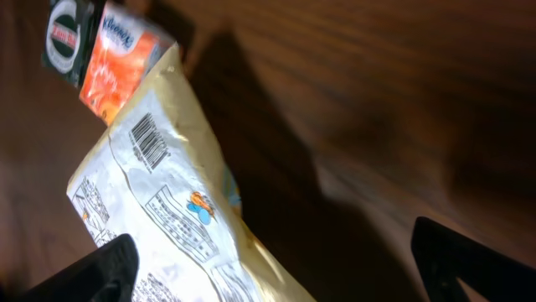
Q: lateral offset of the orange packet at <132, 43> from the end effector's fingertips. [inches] 3.2 inches to the left
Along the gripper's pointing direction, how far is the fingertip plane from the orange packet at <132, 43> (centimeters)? ~10.2 centimeters
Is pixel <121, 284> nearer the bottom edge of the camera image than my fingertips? yes
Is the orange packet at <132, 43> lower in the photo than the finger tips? no
